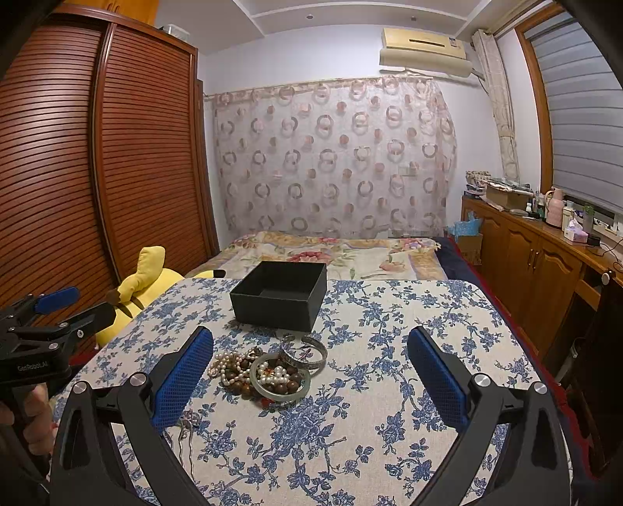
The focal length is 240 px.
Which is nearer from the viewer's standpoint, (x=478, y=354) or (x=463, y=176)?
(x=478, y=354)

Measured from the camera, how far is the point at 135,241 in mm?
848

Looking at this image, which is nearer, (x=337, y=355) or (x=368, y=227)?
(x=337, y=355)

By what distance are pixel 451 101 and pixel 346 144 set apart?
116.1cm

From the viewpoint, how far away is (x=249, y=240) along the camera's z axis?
1.524 meters

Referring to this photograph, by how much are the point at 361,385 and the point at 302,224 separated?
2111mm

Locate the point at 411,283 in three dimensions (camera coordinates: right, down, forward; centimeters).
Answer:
(20.1, 4.2, 44.8)

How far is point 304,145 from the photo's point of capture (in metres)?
1.999

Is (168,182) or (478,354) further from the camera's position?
(168,182)

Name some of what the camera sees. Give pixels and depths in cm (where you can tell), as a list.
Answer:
- open black box (281,295)
- pale green bangle (280,378)
- blue-flowered tablecloth (389,350): 29.4 cm
- yellow plush toy (148,280): 65.2 cm
- silver bangle (304,350)

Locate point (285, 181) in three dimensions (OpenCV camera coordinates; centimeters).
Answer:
(-23.6, -75.6, 215.6)

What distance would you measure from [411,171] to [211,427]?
222.9 cm

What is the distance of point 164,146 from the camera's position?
0.966 m

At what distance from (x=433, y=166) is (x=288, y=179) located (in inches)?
53.37

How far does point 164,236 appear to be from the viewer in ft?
3.445

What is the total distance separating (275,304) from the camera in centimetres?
33.8

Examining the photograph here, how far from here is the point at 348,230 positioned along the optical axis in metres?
2.244

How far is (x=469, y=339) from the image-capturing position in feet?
0.926
